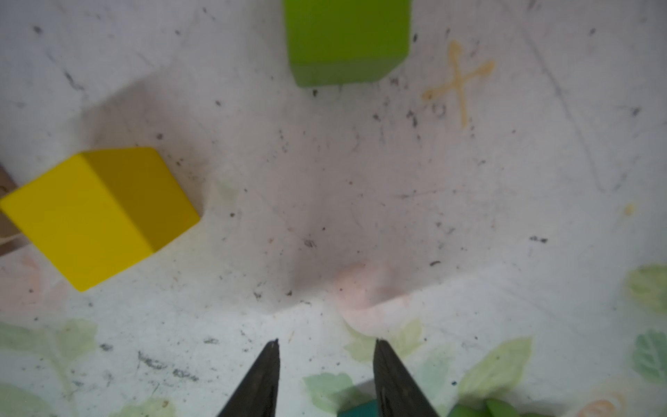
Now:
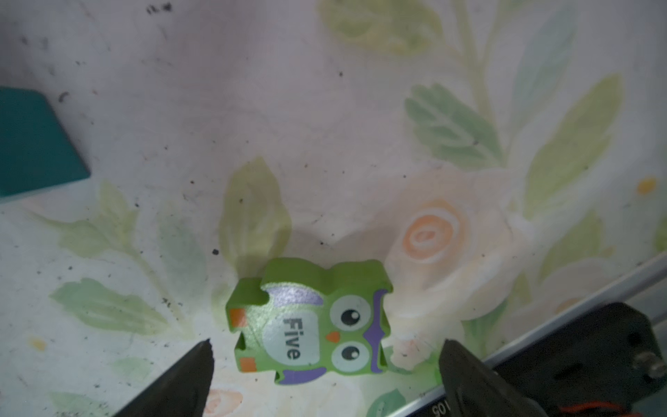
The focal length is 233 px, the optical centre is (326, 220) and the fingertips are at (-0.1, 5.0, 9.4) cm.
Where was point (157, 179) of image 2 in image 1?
[453, 329]
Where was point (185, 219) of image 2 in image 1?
[451, 357]
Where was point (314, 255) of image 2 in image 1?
[518, 403]
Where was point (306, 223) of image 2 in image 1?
[529, 383]
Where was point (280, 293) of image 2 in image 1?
out of view
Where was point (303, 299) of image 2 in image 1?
out of view
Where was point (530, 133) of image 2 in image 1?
out of view
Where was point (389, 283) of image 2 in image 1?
out of view
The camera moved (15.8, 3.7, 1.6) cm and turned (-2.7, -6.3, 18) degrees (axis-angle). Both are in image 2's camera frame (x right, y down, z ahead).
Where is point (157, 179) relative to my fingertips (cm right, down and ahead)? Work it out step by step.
Same point in image 1: (453, 329)
Lens distortion: small
With the camera's turn undone = (453, 329) rotated by (2.7, 6.3, -18) degrees = (514, 273)
Disparity in x = 514 - 157 = 357 px
Pixels from centre = 514 - 326 = 188 px
Depth = (focal length * move right - pixels from centre * move ahead) / disparity = (233 * 15.8 - 188 * 1.6) / 357 = (3681.4 - 300.8) / 357 = 3380.6 / 357 = 9.5 cm
Right of the camera = (x - centre x) * depth / focal length = (157 - 326) * 9.5 / 233 = -6.9 cm
Down from the camera = (y - centre y) * depth / focal length = (179 - 220) * 9.5 / 233 = -1.7 cm
Offset = (right, down, depth) - fingertips = (-6.9, -1.7, 9.5) - (-0.1, 5.0, 9.4) = (-6.8, -6.7, 0.1) cm
Would closing now pinch that exact spot? no
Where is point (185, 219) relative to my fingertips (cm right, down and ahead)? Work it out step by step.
Same point in image 1: (451, 357)
Lens distortion: small
With the camera's turn undone = (451, 357) rotated by (2.7, 6.3, -18) degrees = (520, 301)
Disparity in x = 520 - 185 = 335 px
Pixels from centre = 520 - 326 = 194 px
Depth = (focal length * move right - pixels from centre * move ahead) / disparity = (233 * 15.8 - 194 * 1.6) / 335 = (3681.4 - 310.4) / 335 = 3371 / 335 = 10.1 cm
Right of the camera = (x - centre x) * depth / focal length = (185 - 326) * 10.1 / 233 = -6.1 cm
Down from the camera = (y - centre y) * depth / focal length = (219 - 220) * 10.1 / 233 = 0.0 cm
Offset = (right, down, depth) - fingertips = (-6.1, 0.0, 10.1) - (-0.1, 5.0, 9.4) = (-6.0, -5.0, 0.7) cm
Would closing now pinch that exact spot? no
